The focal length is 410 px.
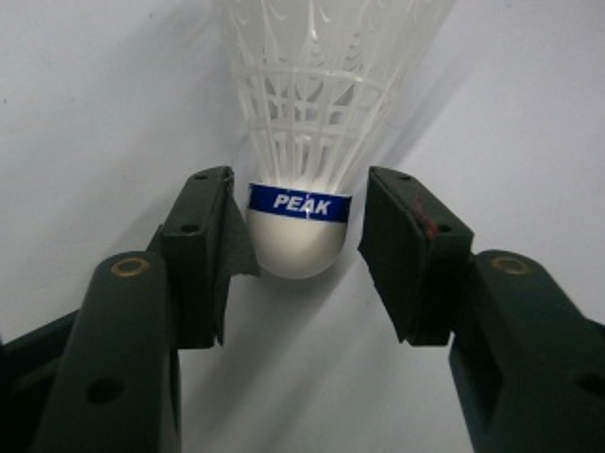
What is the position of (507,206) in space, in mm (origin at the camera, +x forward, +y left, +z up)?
(131, -63, 6)

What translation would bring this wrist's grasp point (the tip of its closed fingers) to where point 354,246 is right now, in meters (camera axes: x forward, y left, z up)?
(0.013, -0.017, -0.010)

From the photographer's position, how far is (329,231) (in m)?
0.094

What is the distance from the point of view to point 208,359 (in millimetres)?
109

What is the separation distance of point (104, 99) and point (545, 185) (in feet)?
0.447

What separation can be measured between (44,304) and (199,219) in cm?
6.0

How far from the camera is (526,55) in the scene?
139 mm

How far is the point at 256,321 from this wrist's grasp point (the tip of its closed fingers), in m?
0.033

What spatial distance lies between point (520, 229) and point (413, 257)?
0.228ft

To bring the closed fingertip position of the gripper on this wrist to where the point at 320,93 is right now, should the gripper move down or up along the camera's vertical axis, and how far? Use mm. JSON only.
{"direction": "up", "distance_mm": 21}

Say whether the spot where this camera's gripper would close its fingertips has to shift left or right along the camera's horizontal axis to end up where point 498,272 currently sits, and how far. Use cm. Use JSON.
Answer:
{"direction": "right", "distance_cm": 3.5}

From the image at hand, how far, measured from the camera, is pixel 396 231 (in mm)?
86

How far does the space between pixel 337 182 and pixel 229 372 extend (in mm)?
60

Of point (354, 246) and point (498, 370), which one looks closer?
point (498, 370)

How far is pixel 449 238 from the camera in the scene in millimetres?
74

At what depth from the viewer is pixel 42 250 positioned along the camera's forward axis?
0.344ft

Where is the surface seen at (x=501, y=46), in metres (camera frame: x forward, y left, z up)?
(0.138, -0.065, 0.059)

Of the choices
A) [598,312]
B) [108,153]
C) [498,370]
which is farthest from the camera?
[598,312]

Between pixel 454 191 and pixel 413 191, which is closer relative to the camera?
pixel 413 191

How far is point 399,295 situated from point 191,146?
7.0 centimetres

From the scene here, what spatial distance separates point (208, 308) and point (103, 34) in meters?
0.091

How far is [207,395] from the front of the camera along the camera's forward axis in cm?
10.8

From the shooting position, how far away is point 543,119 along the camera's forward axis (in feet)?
0.450

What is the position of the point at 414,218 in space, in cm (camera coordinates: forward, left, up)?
(8.0, -2.2, 0.2)

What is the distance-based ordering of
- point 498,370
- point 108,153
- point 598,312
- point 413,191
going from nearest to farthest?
point 498,370
point 413,191
point 108,153
point 598,312

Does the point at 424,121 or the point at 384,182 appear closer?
the point at 384,182

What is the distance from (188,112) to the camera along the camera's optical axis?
11.7 centimetres
